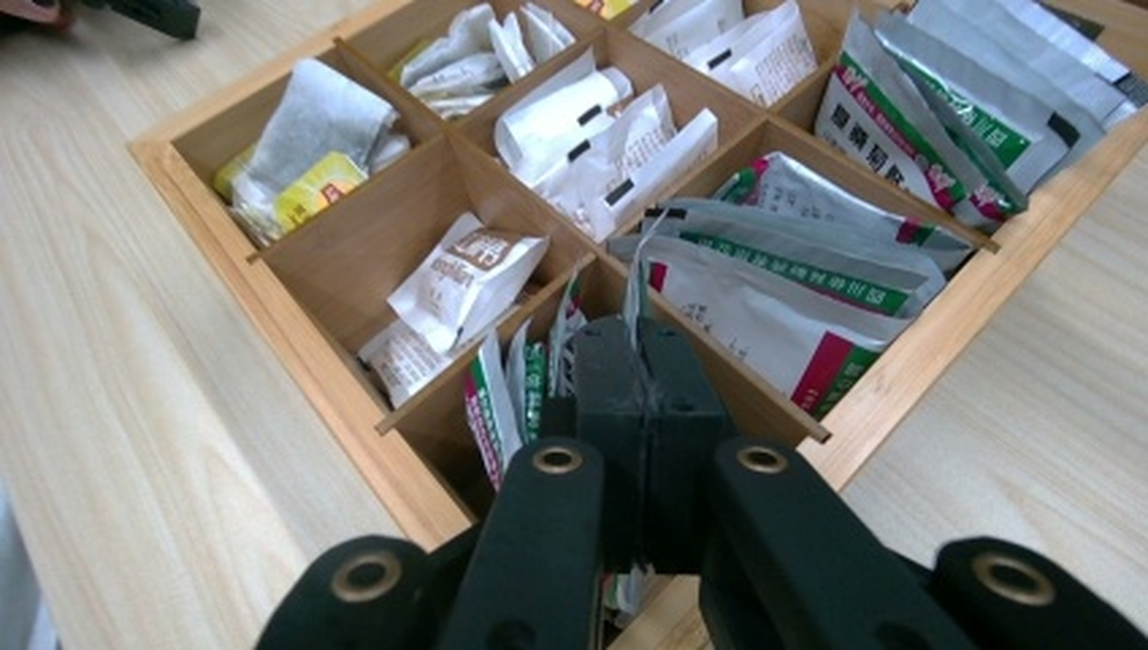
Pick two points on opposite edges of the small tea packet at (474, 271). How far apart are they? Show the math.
Actual size ≈ 4.1 cm
Opposite edges: (423, 332), (508, 233)
Size in the image = √((508 − 423)² + (332 − 233)²) = 130 px
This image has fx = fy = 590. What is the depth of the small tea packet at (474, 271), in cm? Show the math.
Depth = focal length × actual size ÷ size in the image = 590 × 4.1 ÷ 130 = 18.6 cm
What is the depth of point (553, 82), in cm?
20.2
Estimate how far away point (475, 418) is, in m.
0.140
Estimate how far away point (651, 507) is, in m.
0.079
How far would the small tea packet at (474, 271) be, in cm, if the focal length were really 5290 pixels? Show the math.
Depth = focal length × actual size ÷ size in the image = 5290 × 4.1 ÷ 130 = 166.8 cm
